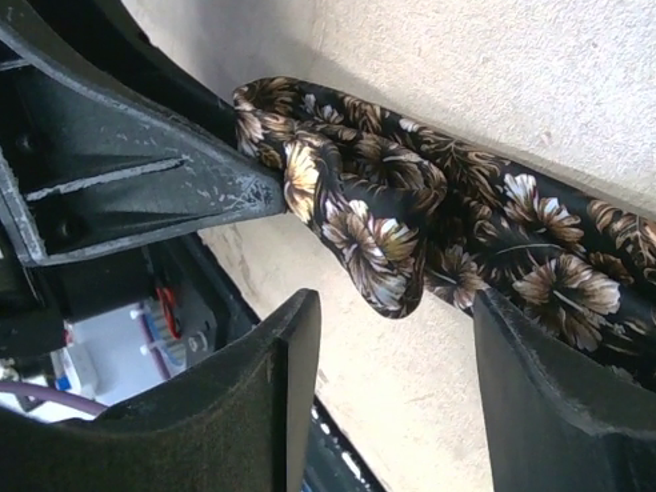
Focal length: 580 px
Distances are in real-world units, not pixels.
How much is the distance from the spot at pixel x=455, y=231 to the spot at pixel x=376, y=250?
2.3 centimetres
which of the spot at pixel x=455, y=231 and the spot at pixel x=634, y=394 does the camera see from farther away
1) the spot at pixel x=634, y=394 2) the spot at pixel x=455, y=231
2
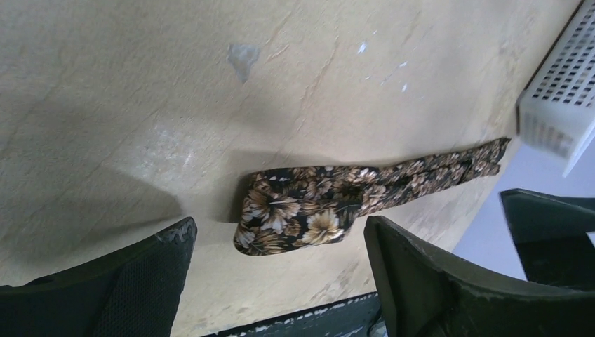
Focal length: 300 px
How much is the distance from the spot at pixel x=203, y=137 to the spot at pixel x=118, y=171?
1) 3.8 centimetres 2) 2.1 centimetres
1
